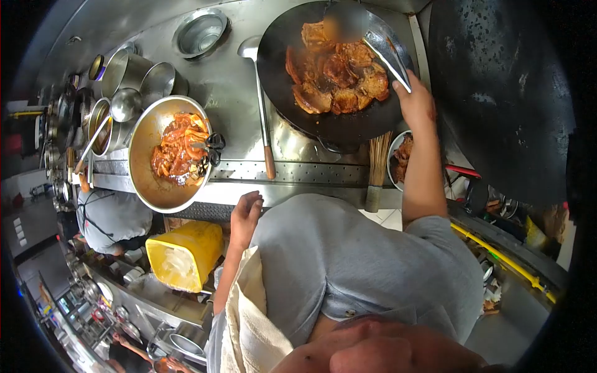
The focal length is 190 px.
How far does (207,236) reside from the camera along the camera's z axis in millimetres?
1201

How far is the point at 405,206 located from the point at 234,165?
0.544 meters

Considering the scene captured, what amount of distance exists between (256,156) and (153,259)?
1.069 meters

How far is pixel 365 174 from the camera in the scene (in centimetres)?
64.2

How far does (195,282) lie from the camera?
962 mm

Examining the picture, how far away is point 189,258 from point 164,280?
0.274 metres

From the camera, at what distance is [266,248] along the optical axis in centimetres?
31.9

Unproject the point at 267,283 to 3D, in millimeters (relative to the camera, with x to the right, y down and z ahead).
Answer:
(-34, 160, 254)

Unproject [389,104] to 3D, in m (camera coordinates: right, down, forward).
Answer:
(0.315, -0.229, 0.515)

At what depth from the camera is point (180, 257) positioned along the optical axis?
1.028 meters

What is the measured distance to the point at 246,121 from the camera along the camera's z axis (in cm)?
62.3

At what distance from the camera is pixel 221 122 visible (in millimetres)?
637

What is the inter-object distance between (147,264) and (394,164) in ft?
6.510

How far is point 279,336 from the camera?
15.1 centimetres

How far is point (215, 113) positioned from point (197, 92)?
0.381 ft

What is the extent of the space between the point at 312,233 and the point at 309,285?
9.2 centimetres

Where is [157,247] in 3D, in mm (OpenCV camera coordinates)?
(-880, 468, 975)

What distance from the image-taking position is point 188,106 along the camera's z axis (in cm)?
51.9
